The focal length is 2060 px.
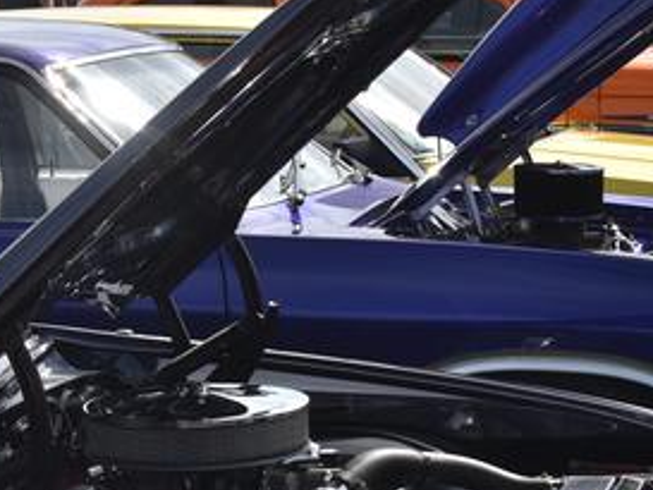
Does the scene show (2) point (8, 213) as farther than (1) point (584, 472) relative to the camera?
Yes

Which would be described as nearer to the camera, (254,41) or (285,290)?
(254,41)

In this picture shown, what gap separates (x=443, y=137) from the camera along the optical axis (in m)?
6.28

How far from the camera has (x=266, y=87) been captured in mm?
3495

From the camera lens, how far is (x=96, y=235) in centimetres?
327

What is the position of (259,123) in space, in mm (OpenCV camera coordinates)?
(-116, -212, 3587)

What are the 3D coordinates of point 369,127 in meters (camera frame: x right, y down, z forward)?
(0.15, -0.40, 7.09)

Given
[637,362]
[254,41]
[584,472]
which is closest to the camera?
[254,41]

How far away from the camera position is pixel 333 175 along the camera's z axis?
6.52 metres

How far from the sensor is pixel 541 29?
645cm

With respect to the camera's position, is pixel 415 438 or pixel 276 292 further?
pixel 276 292

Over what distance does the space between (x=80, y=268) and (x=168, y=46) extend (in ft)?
10.7

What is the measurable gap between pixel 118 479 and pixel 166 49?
3100 millimetres

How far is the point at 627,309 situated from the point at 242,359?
1.54 meters

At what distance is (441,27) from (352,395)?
6124 mm

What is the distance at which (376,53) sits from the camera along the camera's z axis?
3.84 m

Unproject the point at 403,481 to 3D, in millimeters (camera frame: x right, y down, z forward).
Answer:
(140, 437, 3838)

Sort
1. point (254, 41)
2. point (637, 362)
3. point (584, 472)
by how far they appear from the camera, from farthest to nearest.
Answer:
point (637, 362), point (584, 472), point (254, 41)

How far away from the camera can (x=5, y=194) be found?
231 inches

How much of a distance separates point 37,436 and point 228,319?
2.09 m

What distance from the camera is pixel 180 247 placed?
3721 millimetres

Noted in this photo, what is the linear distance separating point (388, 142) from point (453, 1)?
10.2 ft

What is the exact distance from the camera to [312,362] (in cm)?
446
